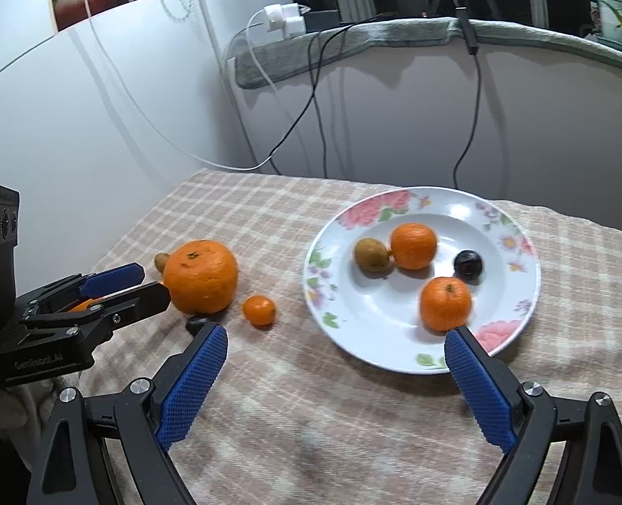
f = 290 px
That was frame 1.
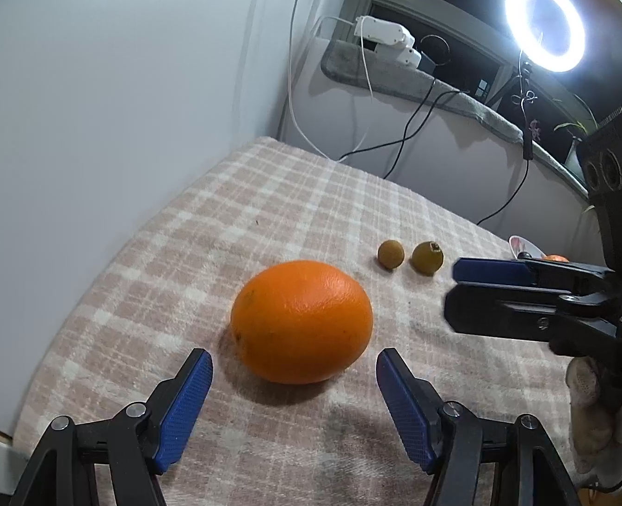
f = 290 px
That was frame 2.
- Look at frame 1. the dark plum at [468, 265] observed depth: 192 mm
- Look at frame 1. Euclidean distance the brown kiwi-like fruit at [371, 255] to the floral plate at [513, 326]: 120 mm
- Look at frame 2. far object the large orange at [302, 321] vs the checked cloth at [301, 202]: The checked cloth
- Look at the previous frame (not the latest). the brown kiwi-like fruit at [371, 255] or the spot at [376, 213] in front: The brown kiwi-like fruit at [371, 255]
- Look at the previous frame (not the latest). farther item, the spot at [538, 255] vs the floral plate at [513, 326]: The spot at [538, 255]
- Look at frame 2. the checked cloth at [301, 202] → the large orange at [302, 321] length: 199 mm
